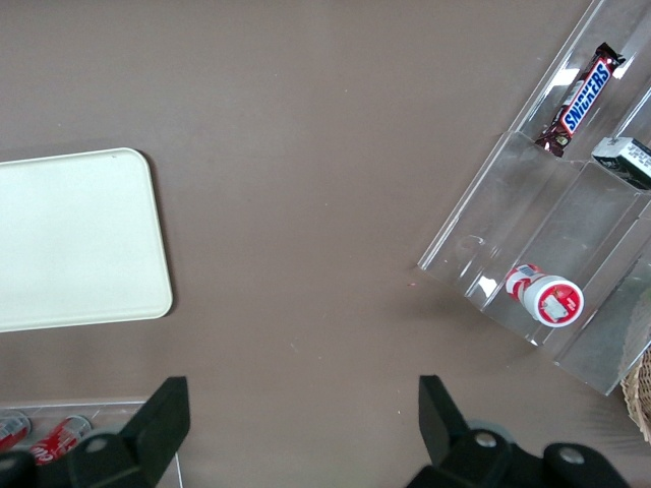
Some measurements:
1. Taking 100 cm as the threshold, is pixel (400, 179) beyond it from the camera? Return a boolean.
false
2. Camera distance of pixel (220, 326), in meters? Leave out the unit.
0.630
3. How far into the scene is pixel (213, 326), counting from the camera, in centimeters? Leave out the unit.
63.1
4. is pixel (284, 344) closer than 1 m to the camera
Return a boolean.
true
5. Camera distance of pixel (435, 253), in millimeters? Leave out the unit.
586
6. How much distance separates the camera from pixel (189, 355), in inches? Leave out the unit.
25.2
